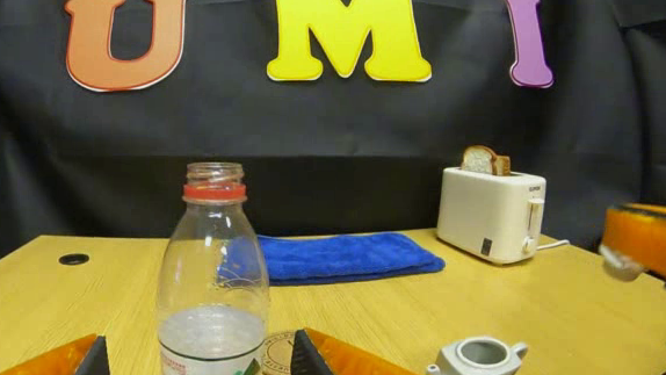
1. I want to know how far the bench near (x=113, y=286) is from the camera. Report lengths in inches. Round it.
16 inches
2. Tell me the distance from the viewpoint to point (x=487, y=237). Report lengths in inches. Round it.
24 inches
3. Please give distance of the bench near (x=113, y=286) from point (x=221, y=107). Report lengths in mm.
421 millimeters
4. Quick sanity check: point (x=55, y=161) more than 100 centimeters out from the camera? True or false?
False
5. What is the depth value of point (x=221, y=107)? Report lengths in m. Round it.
0.66 meters
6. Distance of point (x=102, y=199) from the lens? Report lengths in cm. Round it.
63 centimeters
